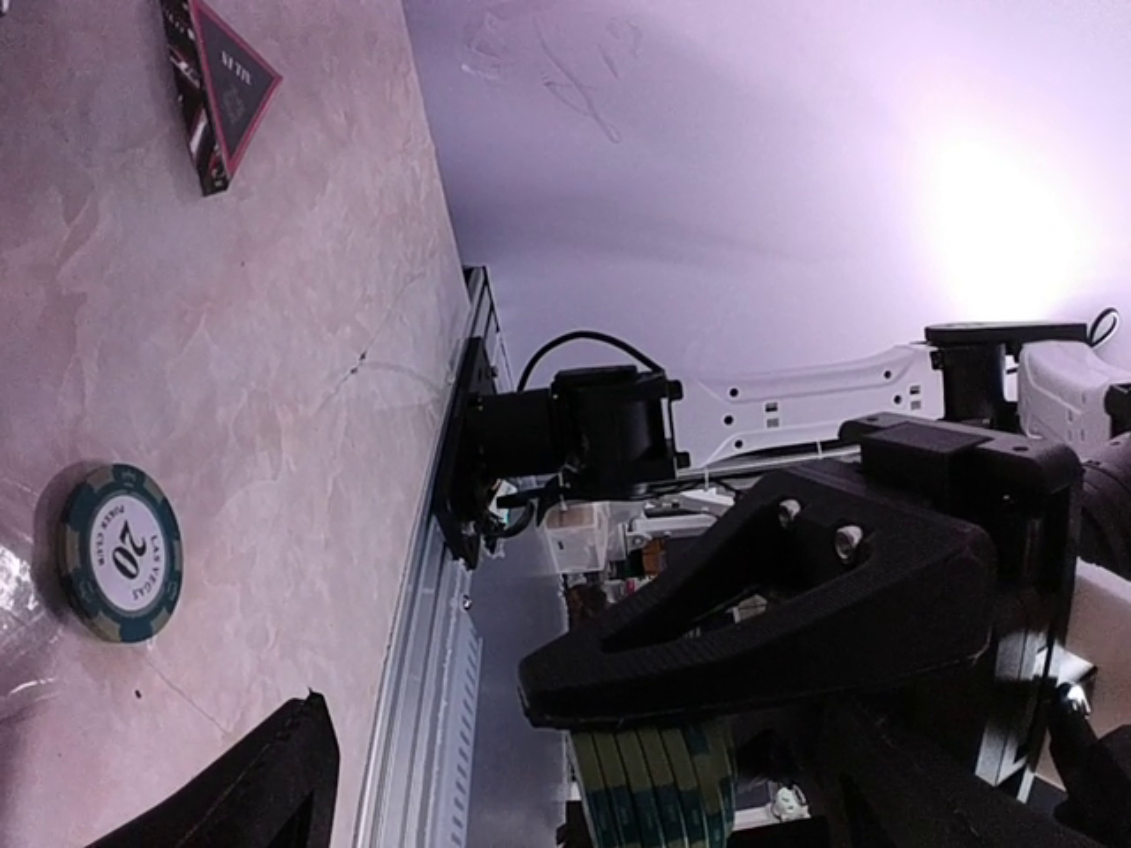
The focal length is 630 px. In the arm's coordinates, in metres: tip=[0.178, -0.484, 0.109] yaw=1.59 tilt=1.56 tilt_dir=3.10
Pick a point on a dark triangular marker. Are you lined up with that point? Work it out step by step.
Dark triangular marker: pixel (241, 80)
Going straight down, the gripper lands at: (575, 733)
Offset right in the image ≈ -0.124 m
Offset up in the image ≈ 0.141 m
Image right, in the arm's axes = (cos(yaw), sin(yaw)) = (cos(1.59), sin(1.59)) = (-0.019, 1.000)
Image up, in the arm's axes = (-sin(yaw), cos(yaw)) = (-1.000, -0.019)
Move = offset right * image right + offset up * image up = -0.124 * (-0.019, 1.000) + 0.141 * (-1.000, -0.019) = (-0.139, -0.127) m
Target = tip + move = (0.178, -0.484) + (-0.139, -0.127) = (0.039, -0.611) m
Length of the move = sqrt((-0.139)^2 + (-0.127)^2) = 0.188 m
Lined up (within 0.02 m)? 0.188 >= 0.02, so no
